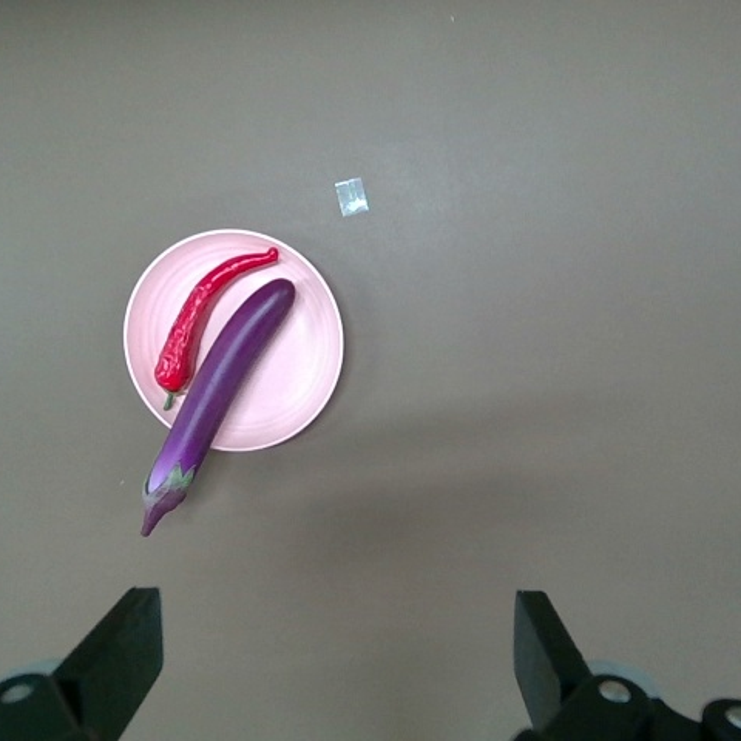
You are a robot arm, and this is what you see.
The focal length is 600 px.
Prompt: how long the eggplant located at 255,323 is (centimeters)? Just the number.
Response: 23

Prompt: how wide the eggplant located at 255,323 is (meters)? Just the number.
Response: 0.04

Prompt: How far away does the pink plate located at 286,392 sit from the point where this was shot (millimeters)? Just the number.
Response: 557

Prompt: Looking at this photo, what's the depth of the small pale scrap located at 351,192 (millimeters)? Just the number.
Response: 535

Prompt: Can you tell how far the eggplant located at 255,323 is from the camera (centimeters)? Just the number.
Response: 51

